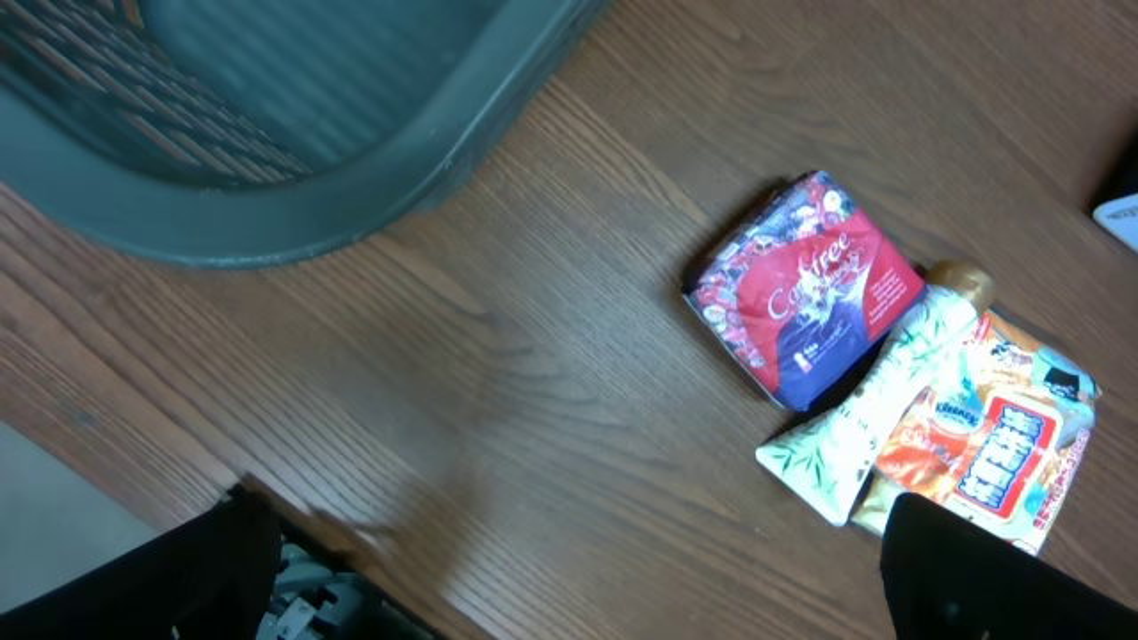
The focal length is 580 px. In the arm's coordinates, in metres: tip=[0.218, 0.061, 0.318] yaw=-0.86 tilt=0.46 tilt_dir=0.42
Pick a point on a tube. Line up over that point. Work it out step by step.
Tube: pixel (882, 418)
Going straight down, the gripper lands at: (507, 360)
Offset right in the image ≈ 0.262 m
Offset up in the image ≈ -0.037 m
Image right, in the arm's axes = (cos(yaw), sin(yaw)) = (cos(-0.86), sin(-0.86)) = (0.652, -0.758)
Image up, in the arm's axes = (-sin(yaw), cos(yaw)) = (0.758, 0.652)
Move = offset right * image right + offset up * image up = 0.262 * (0.652, -0.758) + (-0.037) * (0.758, 0.652) = (0.143, -0.223) m
New position = tip + move = (0.218, 0.061) + (0.143, -0.223) = (0.361, -0.162) m
Distance to move = sqrt(0.143^2 + (-0.223)^2) = 0.265 m
Lined up before moving (within 0.02 m)? 0.265 >= 0.02, so no
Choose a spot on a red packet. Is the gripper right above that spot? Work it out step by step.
Red packet: pixel (809, 292)
Going straight down, the gripper lands at: (507, 360)
Offset right in the image ≈ 0.198 m
Offset up in the image ≈ 0.050 m
Image right, in the arm's axes = (cos(yaw), sin(yaw)) = (cos(-0.86), sin(-0.86)) = (0.652, -0.758)
Image up, in the arm's axes = (-sin(yaw), cos(yaw)) = (0.758, 0.652)
Move = offset right * image right + offset up * image up = 0.198 * (0.652, -0.758) + 0.050 * (0.758, 0.652) = (0.167, -0.117) m
New position = tip + move = (0.218, 0.061) + (0.167, -0.117) = (0.385, -0.056) m
Distance to move = sqrt(0.167^2 + (-0.117)^2) = 0.204 m
Lined up (within 0.02 m)? 0.204 >= 0.02, so no
